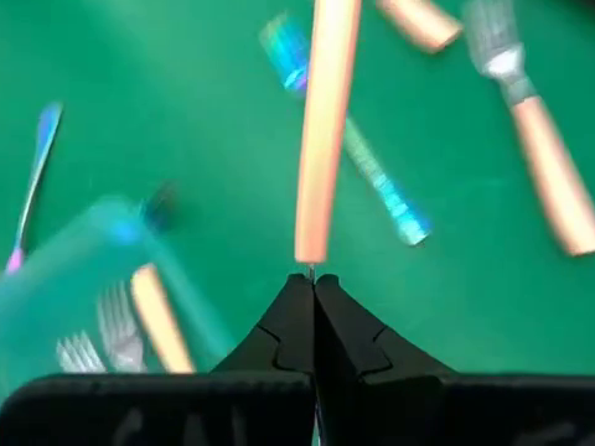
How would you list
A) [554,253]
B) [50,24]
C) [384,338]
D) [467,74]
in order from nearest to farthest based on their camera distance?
[384,338], [554,253], [467,74], [50,24]

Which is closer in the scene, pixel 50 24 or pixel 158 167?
pixel 158 167

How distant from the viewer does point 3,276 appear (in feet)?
1.032

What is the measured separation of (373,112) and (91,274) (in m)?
0.252

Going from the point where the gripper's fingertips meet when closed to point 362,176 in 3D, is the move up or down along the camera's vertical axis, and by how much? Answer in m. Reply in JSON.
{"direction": "up", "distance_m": 0.053}

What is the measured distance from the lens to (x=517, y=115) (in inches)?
11.52

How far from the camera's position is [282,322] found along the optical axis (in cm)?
7.7

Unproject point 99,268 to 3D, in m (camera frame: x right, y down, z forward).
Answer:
(-0.155, 0.035, 0.305)

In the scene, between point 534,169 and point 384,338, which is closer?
point 384,338

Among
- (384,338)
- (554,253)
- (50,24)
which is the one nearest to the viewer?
(384,338)

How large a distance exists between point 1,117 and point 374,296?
0.377m

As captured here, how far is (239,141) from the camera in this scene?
0.320 m

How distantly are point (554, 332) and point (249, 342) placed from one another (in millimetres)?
251

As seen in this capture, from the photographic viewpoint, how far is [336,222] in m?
0.291

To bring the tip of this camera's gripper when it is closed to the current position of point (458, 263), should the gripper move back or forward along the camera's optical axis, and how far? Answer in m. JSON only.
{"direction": "forward", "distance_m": 0.163}

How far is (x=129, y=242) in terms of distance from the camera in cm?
30.8

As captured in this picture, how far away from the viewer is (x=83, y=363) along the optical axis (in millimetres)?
286

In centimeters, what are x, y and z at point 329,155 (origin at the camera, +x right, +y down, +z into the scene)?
(0.7, -1.6, 9.5)

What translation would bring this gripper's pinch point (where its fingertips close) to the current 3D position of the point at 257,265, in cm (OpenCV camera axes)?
(-3.2, 1.2, 18.0)

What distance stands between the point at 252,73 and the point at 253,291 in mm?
182

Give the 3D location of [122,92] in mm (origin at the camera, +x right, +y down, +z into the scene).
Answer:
(-158, -117, 352)

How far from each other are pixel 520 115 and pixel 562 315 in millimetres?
136

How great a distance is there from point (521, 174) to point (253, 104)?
0.665 feet

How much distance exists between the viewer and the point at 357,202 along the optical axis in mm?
293

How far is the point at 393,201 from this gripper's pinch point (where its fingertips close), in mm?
194

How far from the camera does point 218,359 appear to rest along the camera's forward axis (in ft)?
0.896
